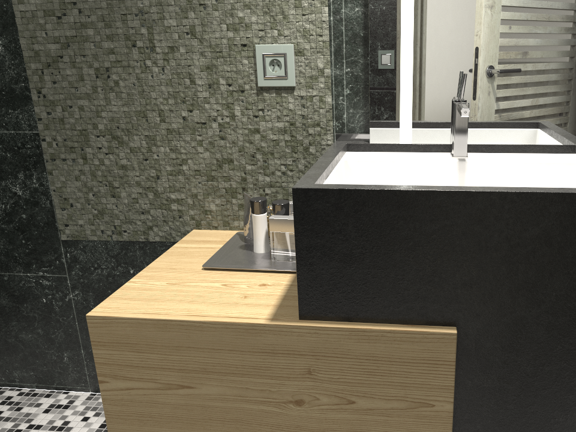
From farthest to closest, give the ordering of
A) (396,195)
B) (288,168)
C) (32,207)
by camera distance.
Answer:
(32,207) → (288,168) → (396,195)

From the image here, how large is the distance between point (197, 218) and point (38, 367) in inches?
39.7

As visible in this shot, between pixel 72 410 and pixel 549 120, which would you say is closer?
pixel 549 120

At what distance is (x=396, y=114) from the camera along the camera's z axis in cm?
160

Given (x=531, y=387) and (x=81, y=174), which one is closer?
(x=531, y=387)

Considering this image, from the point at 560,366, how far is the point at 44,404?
1981mm

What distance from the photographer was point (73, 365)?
2268mm

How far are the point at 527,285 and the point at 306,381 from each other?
0.57 meters

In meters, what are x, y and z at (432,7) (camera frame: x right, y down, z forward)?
(0.42, -0.61, 1.49)

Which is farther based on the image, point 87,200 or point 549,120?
point 87,200

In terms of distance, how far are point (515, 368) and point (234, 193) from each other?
1.09 meters

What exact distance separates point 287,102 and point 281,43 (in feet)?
0.60

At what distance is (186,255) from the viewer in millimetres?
1702

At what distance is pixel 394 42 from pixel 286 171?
55 centimetres

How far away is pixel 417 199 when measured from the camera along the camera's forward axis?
3.59ft

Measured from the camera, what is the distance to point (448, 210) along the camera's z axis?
3.56 feet

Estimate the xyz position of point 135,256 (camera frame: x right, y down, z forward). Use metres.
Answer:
(-0.56, 0.15, 2.04)

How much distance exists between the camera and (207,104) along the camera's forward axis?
179cm

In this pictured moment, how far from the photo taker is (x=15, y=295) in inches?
87.5

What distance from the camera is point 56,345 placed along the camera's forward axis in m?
2.26

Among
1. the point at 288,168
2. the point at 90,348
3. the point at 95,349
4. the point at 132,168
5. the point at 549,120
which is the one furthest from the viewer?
the point at 90,348

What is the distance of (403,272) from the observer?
45.3 inches

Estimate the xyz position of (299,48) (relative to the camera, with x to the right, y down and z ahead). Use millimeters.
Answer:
(39, -528, 1660)
